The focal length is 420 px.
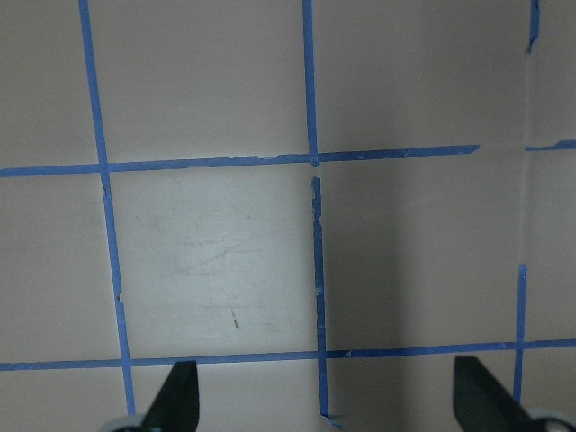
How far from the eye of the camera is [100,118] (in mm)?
468

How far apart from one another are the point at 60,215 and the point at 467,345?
0.510 metres

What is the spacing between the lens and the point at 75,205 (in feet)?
1.590

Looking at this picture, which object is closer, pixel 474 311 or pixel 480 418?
pixel 480 418

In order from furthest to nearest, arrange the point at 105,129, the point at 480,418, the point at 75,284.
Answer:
the point at 75,284 → the point at 105,129 → the point at 480,418

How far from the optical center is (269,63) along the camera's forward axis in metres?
0.457

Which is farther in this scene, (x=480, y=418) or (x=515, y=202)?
(x=515, y=202)

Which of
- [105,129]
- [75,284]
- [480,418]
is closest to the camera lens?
[480,418]

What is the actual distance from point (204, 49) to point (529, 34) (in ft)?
1.159

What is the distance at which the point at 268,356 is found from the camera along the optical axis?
0.514m

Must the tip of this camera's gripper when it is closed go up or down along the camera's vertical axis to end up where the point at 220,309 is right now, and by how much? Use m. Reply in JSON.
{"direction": "down", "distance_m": 0.053}

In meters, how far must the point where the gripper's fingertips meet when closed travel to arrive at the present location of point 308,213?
0.330

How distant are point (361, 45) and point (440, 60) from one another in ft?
0.290

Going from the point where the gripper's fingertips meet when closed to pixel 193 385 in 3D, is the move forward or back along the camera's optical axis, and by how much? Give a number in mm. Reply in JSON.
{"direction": "back", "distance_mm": 21}

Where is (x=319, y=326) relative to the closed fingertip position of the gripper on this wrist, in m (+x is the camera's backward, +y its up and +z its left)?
(-0.346, -0.074, -0.022)

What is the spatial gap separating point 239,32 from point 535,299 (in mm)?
462

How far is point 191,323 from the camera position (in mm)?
508

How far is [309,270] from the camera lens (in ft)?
1.626

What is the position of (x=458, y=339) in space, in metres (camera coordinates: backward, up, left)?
(-0.509, -0.149, -0.205)

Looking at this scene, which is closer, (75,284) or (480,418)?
(480,418)

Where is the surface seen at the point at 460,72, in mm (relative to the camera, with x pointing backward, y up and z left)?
(-458, 160, -186)

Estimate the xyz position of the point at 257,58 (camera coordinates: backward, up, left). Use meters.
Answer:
(-0.457, 0.174, 0.036)

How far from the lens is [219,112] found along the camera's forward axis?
466 millimetres

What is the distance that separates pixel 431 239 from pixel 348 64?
22.1 cm

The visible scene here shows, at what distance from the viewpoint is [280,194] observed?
1.578ft

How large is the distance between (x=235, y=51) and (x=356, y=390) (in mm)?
426

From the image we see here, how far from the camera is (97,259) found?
1.624 feet
